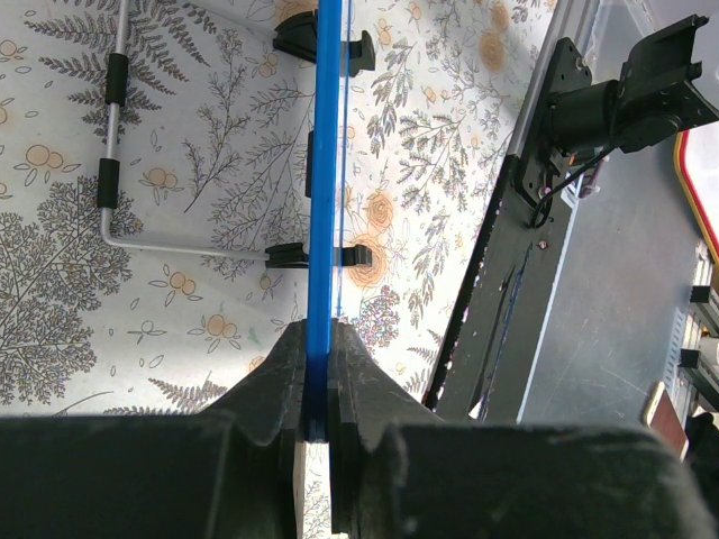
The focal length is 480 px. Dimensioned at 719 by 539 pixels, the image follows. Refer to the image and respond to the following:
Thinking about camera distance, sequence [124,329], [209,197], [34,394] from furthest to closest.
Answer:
[209,197]
[124,329]
[34,394]

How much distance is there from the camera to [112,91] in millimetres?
253

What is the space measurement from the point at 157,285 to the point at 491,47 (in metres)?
0.389

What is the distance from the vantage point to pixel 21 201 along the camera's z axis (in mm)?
230

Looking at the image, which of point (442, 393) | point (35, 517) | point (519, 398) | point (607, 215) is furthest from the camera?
point (607, 215)

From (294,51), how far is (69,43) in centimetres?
13.9

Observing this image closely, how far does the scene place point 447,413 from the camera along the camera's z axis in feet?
1.409

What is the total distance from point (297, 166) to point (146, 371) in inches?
6.47

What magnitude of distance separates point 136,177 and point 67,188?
0.117 ft

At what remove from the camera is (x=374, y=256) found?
0.377 meters

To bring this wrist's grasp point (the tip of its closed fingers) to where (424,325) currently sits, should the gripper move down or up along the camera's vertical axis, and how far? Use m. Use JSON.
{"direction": "down", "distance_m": 0.027}

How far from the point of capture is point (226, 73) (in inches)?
11.80

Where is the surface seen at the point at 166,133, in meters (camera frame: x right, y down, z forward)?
(-0.113, -0.080, 0.276)

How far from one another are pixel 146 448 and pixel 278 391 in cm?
5.6

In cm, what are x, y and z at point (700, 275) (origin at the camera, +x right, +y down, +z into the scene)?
(56.9, 1.0, 83.4)

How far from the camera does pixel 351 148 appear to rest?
0.364 metres

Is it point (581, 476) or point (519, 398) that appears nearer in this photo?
point (581, 476)

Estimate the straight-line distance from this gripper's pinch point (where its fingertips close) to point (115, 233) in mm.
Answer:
170

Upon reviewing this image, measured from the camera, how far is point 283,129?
0.326 m

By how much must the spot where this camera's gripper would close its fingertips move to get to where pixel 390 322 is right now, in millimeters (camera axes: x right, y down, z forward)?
(35, 22, 239)

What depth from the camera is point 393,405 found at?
0.082 meters

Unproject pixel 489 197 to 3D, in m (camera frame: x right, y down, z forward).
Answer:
(0.124, -0.069, 0.471)

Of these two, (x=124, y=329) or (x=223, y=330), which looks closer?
(x=124, y=329)

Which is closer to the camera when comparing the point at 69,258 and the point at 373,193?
the point at 69,258

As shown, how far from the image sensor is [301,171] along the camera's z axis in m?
0.334

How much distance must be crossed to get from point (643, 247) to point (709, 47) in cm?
35.1

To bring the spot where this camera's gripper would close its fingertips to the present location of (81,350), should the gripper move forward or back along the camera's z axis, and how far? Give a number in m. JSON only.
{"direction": "forward", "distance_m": 0.097}
